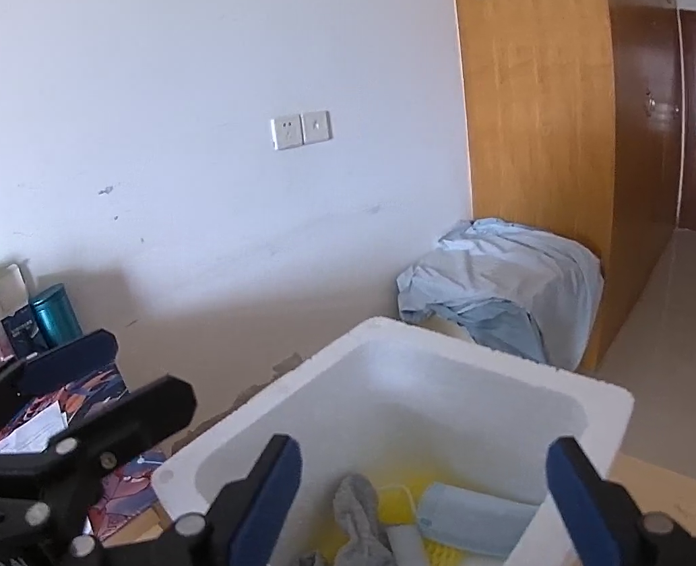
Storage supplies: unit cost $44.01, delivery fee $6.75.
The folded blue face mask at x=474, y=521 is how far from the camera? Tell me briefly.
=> It's about 21.8cm away.
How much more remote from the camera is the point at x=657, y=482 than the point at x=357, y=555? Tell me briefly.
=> 4.9cm more distance.
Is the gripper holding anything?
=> No, its jaws are open and nothing is held between them.
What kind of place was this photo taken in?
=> It looks like a room inside a home, with pale walls and wooden furniture.
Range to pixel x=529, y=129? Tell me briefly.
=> 131.7cm, roughly.
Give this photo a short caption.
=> Robot gripper over an open container
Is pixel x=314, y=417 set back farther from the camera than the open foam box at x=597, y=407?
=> Yes
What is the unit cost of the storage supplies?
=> $44.01
